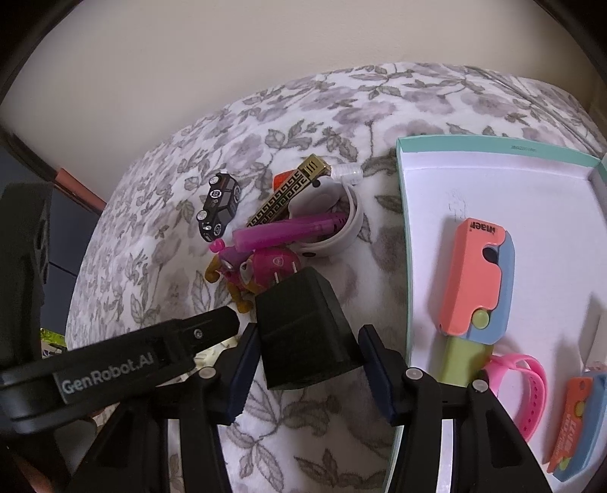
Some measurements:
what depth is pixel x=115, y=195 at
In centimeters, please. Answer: Roughly 54.6 cm
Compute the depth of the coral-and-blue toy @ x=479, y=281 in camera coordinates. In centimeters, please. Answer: Roughly 9.8 cm
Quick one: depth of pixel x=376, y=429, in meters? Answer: Roughly 0.109 m
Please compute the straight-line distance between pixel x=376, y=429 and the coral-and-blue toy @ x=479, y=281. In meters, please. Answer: Roughly 0.102 m
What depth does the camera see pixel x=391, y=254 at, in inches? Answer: Roughly 5.8 in
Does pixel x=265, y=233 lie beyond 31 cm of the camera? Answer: No
